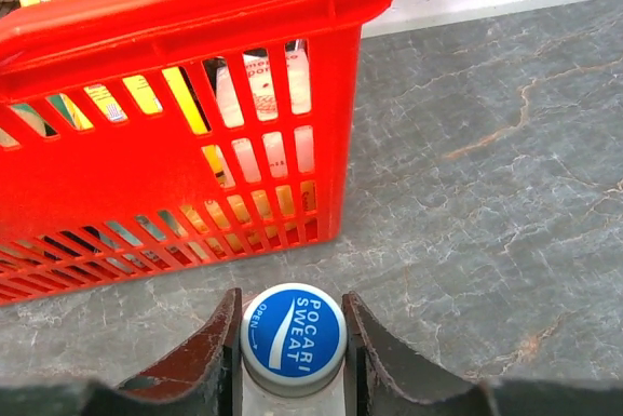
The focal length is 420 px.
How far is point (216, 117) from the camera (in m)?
0.182
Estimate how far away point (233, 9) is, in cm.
12.7
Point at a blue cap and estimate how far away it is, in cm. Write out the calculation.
Position in the image: (294, 336)
Edges: (293, 283), (293, 396)
Size in the image = 396 - 283 = 113 px
Actual size ≈ 3.1 cm
Depth = focal length * actual size / size in the image = 420 * 3.1 / 113 = 11.5 cm
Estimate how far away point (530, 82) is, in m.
0.387
